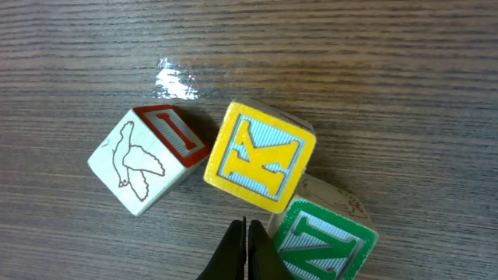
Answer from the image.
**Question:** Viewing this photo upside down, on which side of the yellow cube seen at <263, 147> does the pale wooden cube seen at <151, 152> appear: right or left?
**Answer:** right

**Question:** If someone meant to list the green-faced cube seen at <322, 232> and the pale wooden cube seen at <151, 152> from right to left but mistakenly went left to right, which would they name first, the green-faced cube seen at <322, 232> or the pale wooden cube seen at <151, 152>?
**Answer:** the pale wooden cube

